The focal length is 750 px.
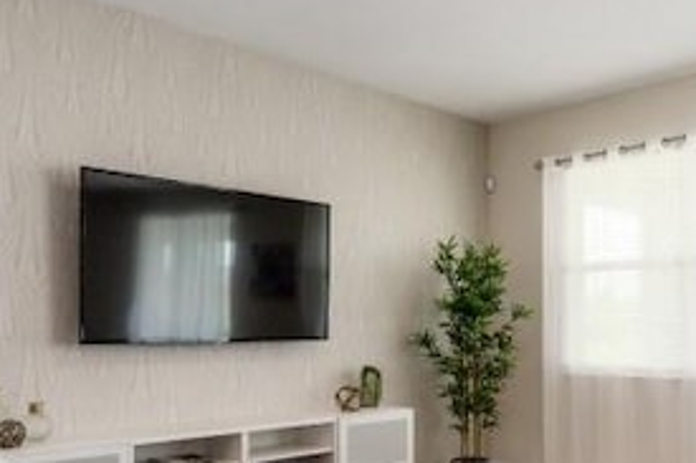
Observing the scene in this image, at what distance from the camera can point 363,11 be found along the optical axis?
12.1ft

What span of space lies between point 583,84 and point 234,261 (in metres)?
2.35

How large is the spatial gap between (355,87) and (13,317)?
2.35 m

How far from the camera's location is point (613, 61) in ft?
13.7

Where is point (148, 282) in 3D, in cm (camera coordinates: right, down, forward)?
(-92, 25, 367)

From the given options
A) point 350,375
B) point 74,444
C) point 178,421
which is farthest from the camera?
point 350,375

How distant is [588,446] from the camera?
456cm

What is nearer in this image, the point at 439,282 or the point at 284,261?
the point at 284,261

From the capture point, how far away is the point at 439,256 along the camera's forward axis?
498 centimetres

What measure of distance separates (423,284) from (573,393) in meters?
1.22

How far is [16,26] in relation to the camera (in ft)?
11.7

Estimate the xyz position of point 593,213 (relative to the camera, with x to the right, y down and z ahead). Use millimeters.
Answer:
(1578, -110, 4715)

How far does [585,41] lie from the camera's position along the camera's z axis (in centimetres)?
392

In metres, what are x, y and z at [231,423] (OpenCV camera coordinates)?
(-0.57, 0.97, 3.76)

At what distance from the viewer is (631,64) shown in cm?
421

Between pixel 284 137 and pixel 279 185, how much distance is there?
0.89ft

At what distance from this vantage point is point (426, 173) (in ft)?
16.7

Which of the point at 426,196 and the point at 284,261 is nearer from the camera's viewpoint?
the point at 284,261

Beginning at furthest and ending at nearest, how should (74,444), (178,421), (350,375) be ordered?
1. (350,375)
2. (178,421)
3. (74,444)

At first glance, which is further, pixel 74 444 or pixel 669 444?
pixel 669 444

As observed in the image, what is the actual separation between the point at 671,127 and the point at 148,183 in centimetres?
292

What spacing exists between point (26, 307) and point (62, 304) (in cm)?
15

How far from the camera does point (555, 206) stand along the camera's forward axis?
16.1 ft
